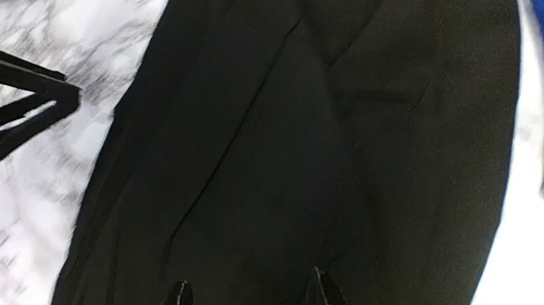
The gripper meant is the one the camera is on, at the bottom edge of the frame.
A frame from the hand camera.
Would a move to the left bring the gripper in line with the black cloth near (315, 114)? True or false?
false
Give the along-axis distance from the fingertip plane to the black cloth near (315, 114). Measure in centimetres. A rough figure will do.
About 11 centimetres along the axis.
